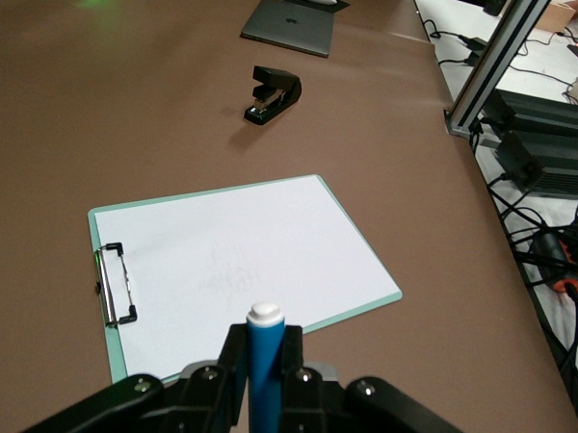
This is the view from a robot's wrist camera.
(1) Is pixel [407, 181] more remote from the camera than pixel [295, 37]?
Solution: No.
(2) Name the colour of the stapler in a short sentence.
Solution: The stapler is black.
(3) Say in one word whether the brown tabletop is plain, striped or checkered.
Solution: Plain
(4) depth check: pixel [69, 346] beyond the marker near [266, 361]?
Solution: Yes.
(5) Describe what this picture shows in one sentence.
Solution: A robot gripper holds a blue object with a white top near a clipboard with white paper on a brown table, with a black stapler and part of a laptop farther back.
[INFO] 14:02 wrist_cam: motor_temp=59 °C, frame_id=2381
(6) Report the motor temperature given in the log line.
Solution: 59 °C
